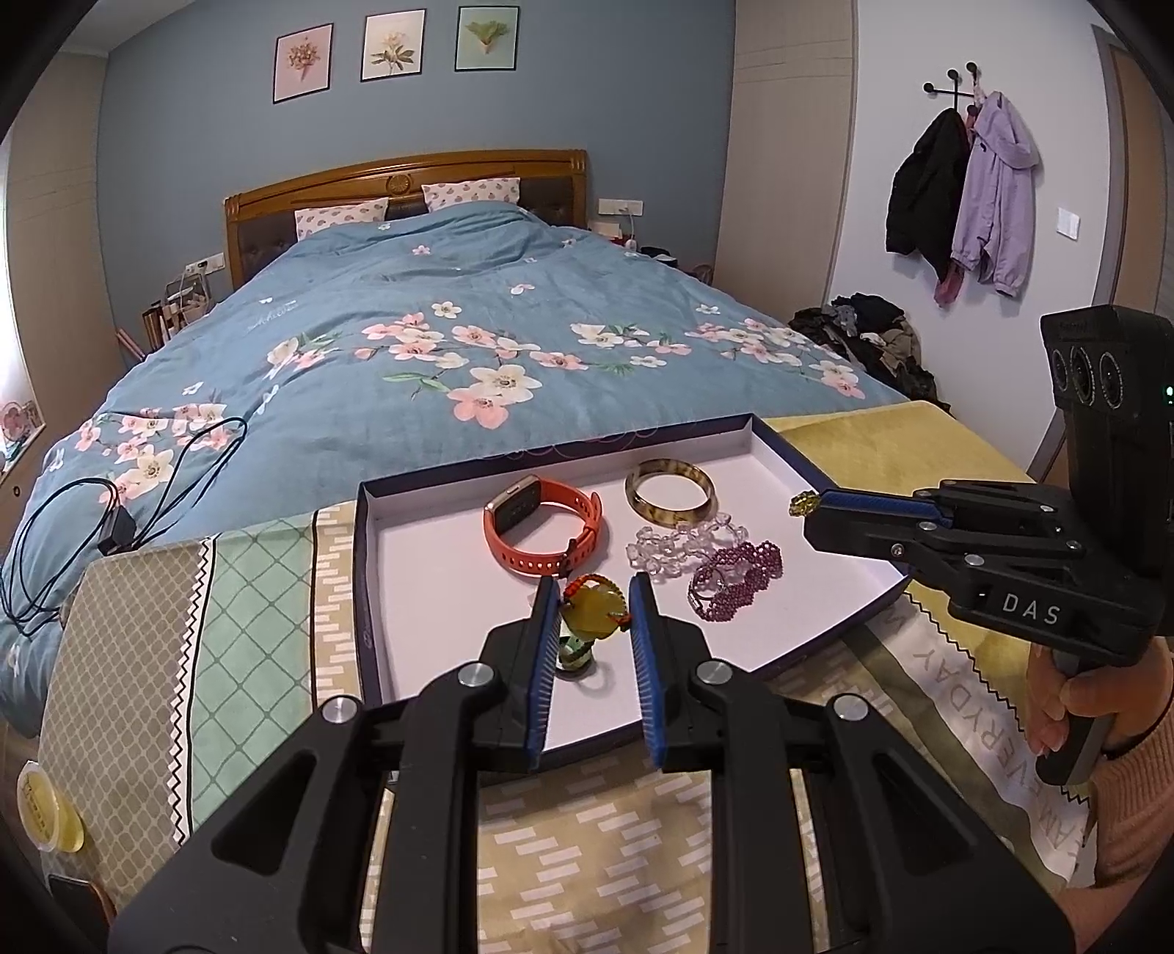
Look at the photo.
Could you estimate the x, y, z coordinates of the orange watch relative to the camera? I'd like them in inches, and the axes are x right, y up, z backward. (-1.4, -0.5, -10.8)
